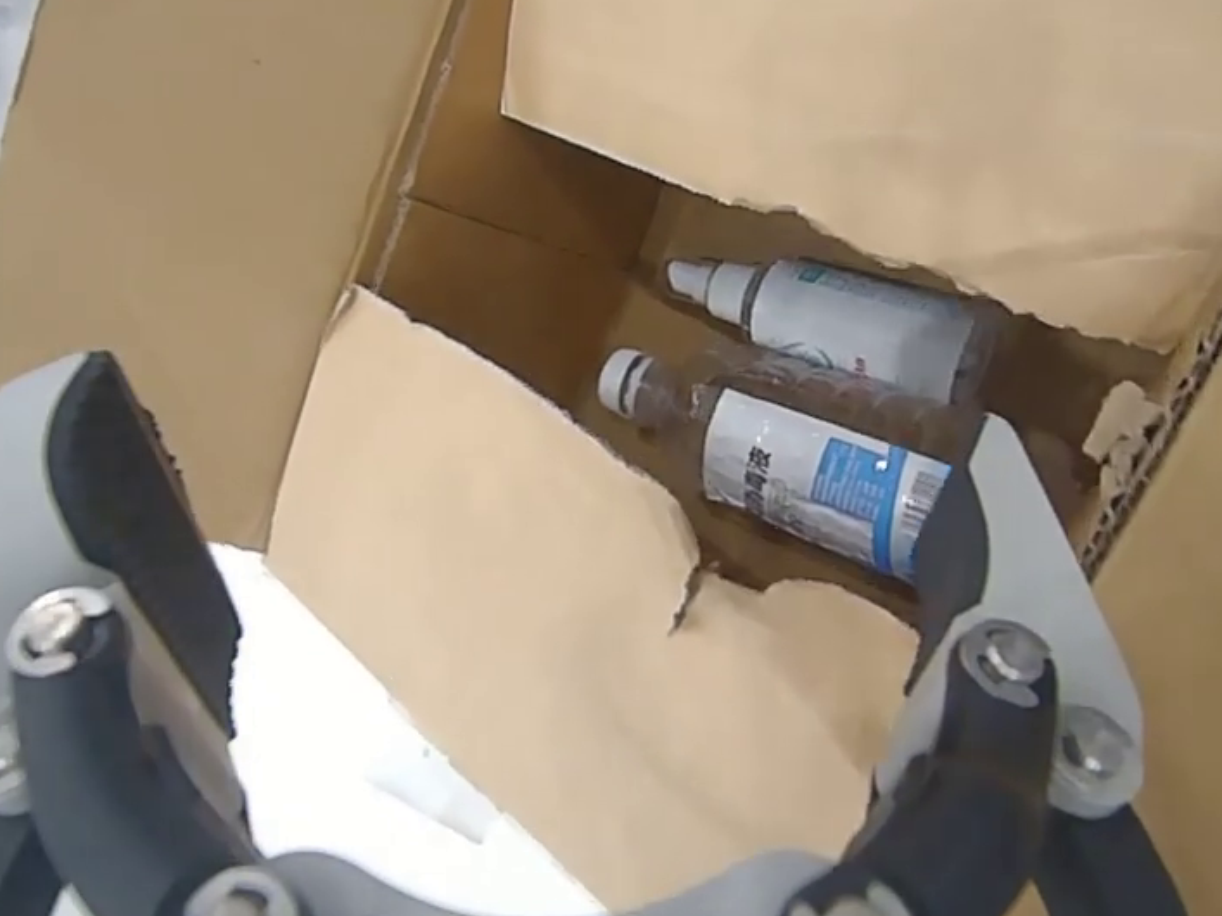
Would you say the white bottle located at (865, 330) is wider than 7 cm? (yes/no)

No

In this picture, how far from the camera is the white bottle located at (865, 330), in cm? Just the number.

31.3

